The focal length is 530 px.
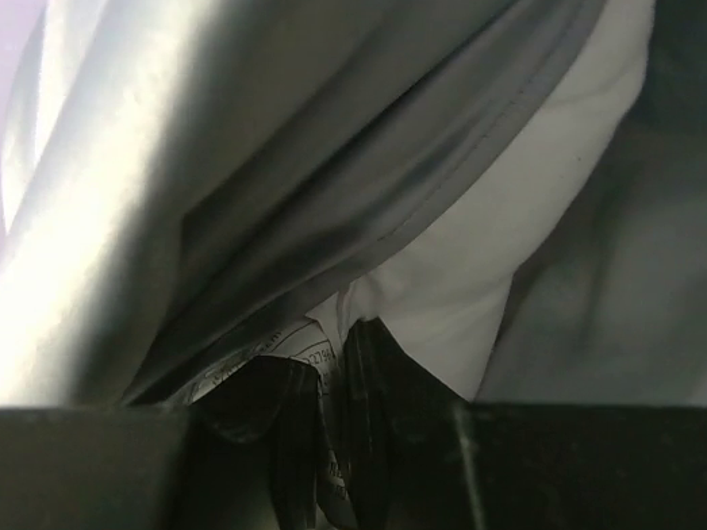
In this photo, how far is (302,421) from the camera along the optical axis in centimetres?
7.1

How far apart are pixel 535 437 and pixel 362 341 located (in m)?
0.080

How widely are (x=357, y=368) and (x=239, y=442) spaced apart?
0.059 metres

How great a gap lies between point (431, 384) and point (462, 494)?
0.059m

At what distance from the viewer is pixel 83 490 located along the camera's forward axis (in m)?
0.030

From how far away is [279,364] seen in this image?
99 millimetres

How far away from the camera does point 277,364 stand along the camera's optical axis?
0.099m

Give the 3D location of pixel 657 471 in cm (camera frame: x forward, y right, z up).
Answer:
(3.2, 1.8, -1.2)

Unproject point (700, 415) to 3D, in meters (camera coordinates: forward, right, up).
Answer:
(0.034, 0.022, -0.009)

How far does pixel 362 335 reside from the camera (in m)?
0.115

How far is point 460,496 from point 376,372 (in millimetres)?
63

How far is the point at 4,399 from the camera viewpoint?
8.3 centimetres

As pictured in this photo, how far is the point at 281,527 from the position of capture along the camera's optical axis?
62 millimetres

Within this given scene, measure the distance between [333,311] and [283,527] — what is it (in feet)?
0.200

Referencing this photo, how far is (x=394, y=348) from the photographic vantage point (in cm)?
10.8

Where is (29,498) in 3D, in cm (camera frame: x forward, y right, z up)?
(3.0, -1.8, -1.3)

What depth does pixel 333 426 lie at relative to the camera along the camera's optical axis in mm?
107
